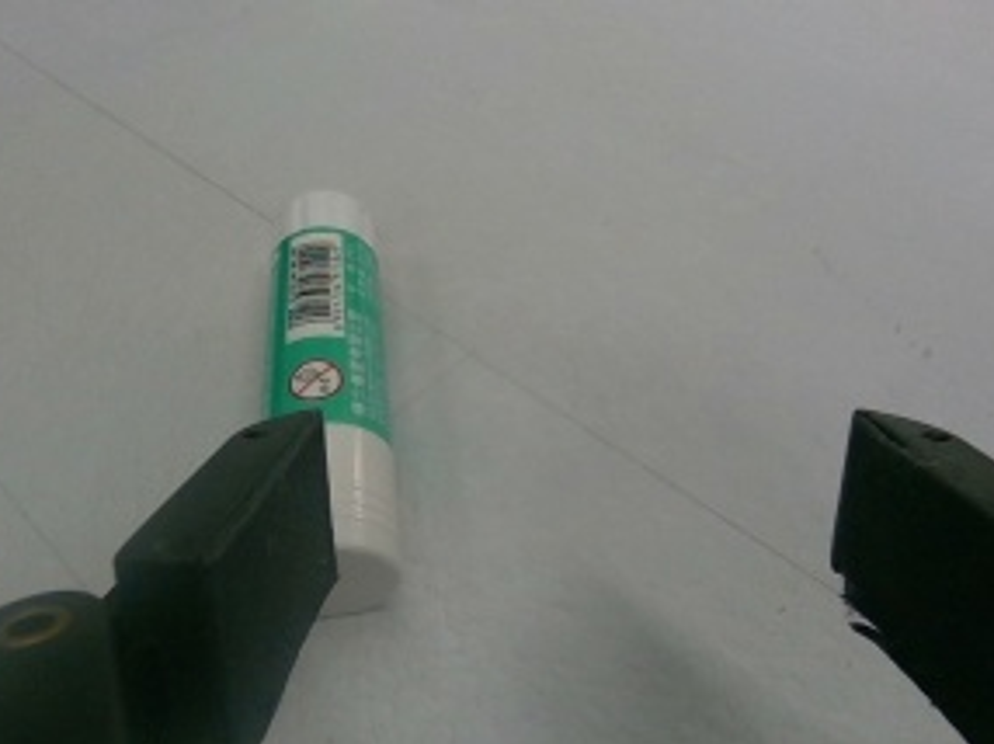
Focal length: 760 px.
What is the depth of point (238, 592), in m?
0.070
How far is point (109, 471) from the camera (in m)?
0.157
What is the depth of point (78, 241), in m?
0.204
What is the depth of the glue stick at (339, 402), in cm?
14.0
